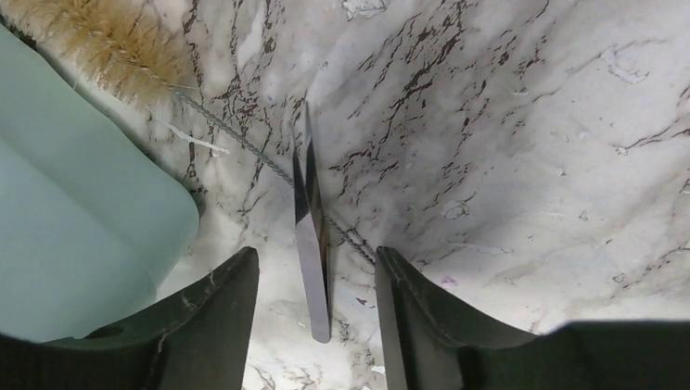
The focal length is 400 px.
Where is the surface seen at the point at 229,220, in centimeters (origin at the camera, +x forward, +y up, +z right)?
(16.7, -1.1, -4.8)

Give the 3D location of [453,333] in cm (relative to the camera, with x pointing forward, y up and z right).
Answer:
(6.9, -2.4, 1.9)

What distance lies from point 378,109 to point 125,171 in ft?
0.299

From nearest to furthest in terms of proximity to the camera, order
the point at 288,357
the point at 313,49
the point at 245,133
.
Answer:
the point at 313,49, the point at 245,133, the point at 288,357

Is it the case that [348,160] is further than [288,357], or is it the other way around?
[288,357]

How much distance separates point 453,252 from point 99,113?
0.460 ft

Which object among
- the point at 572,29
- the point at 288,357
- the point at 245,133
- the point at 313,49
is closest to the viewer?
the point at 572,29

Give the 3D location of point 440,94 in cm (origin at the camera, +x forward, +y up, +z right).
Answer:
(11.4, 2.8, 2.7)

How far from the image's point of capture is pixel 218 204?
164 mm

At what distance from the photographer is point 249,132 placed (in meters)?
0.140

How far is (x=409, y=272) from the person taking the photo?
0.368 feet

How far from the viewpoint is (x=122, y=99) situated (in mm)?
147

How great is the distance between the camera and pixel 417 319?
0.266 ft

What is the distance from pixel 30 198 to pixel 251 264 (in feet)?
0.211

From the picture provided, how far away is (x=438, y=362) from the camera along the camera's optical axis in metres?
0.063

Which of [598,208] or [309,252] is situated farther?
[309,252]

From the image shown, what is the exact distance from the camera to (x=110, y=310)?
4.47 inches

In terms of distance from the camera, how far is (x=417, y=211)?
137 mm

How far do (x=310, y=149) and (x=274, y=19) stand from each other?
41mm

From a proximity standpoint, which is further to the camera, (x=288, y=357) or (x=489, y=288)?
(x=288, y=357)

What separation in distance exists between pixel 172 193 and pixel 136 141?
0.028 meters

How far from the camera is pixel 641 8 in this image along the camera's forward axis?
91mm

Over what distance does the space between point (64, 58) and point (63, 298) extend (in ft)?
0.297
